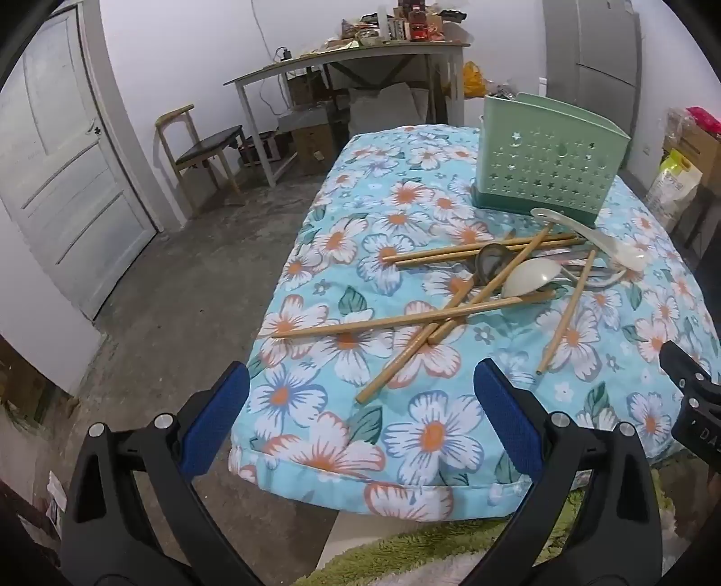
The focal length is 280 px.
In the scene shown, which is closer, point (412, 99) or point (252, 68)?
point (412, 99)

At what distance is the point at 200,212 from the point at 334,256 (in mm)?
1702

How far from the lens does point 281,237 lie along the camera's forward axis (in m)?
1.170

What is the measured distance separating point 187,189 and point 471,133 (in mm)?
1575

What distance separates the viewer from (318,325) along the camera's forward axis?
0.226m

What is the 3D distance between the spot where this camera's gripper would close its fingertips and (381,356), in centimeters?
6.9

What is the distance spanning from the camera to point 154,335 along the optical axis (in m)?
0.901

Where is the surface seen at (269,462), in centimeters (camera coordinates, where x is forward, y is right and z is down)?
(14.7, -6.1, 11.4)

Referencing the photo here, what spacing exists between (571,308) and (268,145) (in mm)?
2104

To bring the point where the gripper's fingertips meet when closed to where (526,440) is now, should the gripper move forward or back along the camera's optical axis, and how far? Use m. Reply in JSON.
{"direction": "back", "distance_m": 0.068}

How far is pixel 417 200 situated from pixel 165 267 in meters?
1.438

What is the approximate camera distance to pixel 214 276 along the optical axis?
107.8cm

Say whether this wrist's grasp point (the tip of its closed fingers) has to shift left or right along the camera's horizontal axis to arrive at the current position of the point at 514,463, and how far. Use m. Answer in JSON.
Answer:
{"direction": "right", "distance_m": 0.048}

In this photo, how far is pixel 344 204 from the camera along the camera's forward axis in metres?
0.341

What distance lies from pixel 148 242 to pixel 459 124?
6.513 ft

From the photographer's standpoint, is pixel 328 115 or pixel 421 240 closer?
pixel 421 240

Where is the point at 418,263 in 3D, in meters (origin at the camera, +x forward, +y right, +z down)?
(0.240, 0.049, -0.021)

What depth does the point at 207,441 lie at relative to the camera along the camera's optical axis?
0.217 feet

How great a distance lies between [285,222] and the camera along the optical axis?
1.248 metres

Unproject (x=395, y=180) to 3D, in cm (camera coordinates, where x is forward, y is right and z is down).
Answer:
(35.2, 4.4, -14.4)

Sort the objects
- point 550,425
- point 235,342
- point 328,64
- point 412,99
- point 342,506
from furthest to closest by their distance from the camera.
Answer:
point 328,64, point 412,99, point 235,342, point 342,506, point 550,425

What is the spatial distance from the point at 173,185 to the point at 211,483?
1.592m

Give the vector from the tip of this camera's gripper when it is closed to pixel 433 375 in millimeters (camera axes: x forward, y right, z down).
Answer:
(47, 48, 25)

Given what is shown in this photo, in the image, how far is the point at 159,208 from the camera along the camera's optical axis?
136.1cm

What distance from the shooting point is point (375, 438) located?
15.4 centimetres

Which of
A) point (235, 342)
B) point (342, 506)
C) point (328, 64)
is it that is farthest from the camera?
point (328, 64)

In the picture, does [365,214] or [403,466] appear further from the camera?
[365,214]
